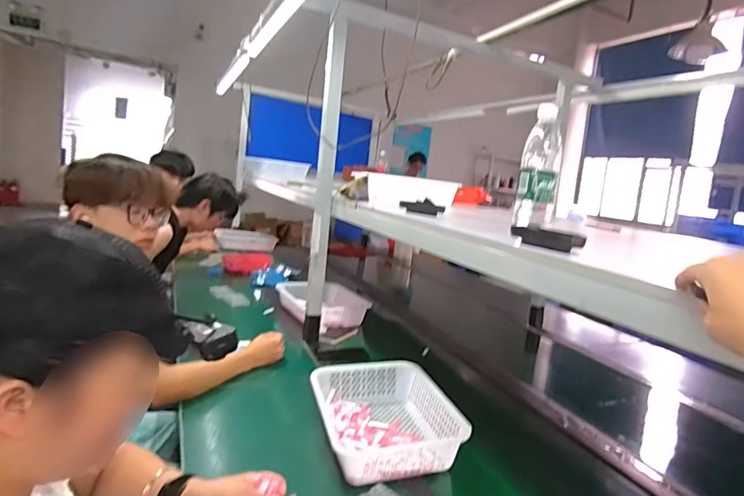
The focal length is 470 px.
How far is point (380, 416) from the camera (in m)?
0.95
